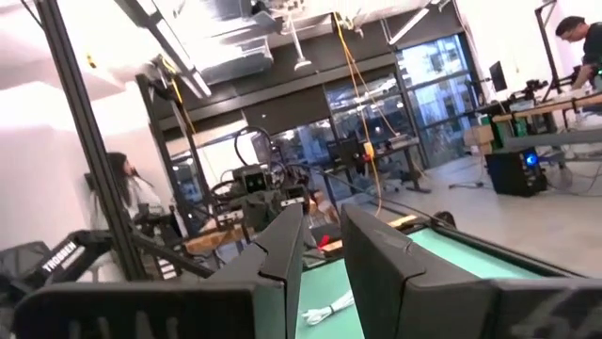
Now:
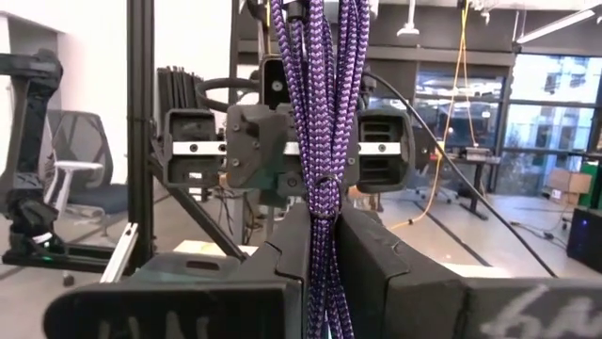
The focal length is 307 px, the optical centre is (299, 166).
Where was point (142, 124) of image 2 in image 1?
[118, 215]
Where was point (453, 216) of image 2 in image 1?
[405, 200]
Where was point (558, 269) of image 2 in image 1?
[494, 206]
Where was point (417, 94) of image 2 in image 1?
[334, 110]
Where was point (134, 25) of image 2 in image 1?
[88, 147]
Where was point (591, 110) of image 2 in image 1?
[469, 75]
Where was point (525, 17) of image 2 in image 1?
[387, 23]
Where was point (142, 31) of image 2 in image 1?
[96, 149]
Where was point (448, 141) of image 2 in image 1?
[373, 140]
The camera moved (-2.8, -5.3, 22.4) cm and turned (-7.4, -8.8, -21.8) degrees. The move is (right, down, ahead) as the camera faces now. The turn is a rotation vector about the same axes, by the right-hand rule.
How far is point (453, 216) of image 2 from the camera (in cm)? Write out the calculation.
In image 1: (405, 200)
Lens distortion: small
Corrected for the turn = (405, 200) rotated by (7.4, 8.8, 21.8) degrees = (444, 210)
Parallax in x = 444 − 453 = -9 px, too small to triangulate
Estimated depth ≈ 392.3 cm
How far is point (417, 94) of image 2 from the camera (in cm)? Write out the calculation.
In image 1: (334, 110)
Lens distortion: small
Corrected for the turn = (334, 110) rotated by (7.4, 8.8, 21.8) degrees = (411, 94)
Parallax in x = 411 − 417 = -6 px, too small to triangulate
Estimated depth ≈ 407.9 cm
